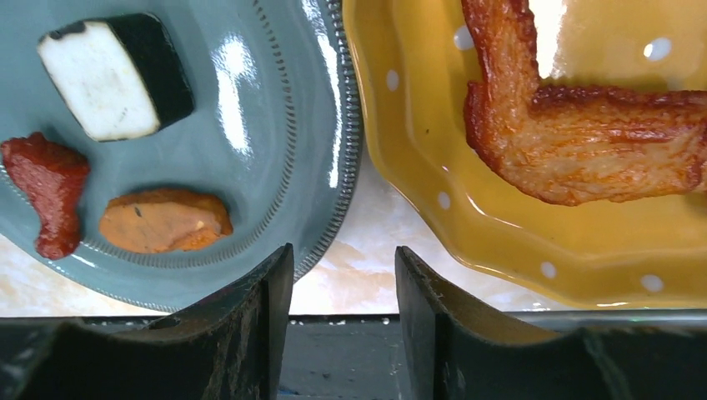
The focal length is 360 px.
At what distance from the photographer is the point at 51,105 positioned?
163 mm

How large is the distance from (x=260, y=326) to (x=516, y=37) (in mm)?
102

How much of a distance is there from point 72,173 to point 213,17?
0.320 feet

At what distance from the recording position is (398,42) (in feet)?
0.39

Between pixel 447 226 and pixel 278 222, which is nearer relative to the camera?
pixel 447 226

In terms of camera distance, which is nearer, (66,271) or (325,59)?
(325,59)

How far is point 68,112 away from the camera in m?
0.16

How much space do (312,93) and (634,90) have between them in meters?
0.10

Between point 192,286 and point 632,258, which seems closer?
point 632,258

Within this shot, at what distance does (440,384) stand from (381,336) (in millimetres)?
131

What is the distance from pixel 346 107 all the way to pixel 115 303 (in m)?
0.22

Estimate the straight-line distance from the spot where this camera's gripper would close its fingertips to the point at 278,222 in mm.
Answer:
33

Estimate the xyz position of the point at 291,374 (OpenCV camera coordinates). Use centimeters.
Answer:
(-4.0, 11.2, 23.2)

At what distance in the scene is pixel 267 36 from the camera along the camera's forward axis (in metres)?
0.13

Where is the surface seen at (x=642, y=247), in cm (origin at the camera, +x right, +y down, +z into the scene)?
(10.9, 1.7, 13.4)

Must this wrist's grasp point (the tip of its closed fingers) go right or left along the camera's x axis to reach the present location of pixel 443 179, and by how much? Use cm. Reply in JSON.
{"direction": "right", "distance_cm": 3.8}

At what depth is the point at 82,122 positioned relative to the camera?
13.9 centimetres

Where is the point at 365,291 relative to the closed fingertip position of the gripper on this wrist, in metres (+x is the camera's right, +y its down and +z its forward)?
(0.010, 0.026, 0.040)

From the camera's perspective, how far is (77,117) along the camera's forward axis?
138 millimetres

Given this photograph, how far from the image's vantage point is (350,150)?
0.439 feet

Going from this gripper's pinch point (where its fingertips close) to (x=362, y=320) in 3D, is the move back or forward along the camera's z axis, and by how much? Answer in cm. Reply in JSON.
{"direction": "forward", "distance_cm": 5.1}

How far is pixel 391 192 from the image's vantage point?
0.520 ft

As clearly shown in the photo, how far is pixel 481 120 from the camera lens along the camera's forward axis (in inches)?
4.39

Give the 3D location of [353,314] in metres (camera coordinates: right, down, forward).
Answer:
(0.000, 0.062, 0.199)

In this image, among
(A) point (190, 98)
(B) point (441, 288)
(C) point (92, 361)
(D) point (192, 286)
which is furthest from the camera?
(D) point (192, 286)

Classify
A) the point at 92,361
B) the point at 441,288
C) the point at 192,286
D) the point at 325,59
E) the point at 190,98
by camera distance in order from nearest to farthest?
the point at 92,361, the point at 441,288, the point at 325,59, the point at 190,98, the point at 192,286

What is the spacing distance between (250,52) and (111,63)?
47 mm
